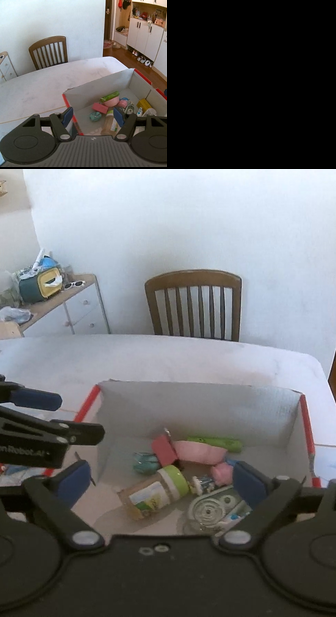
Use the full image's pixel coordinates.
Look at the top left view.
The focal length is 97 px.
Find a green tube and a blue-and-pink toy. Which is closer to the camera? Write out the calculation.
Green tube: pixel (109, 96), depth ≈ 35.9 cm
Blue-and-pink toy: pixel (122, 102), depth ≈ 32.2 cm
Compare the depths: 32.2 < 35.9
Closer to the camera: blue-and-pink toy
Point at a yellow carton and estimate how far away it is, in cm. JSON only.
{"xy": [144, 105], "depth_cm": 31.1}
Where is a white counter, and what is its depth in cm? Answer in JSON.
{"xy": [43, 83], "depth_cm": 42.9}
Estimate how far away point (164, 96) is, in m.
0.246
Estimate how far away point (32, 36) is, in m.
0.817
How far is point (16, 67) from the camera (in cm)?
93.2
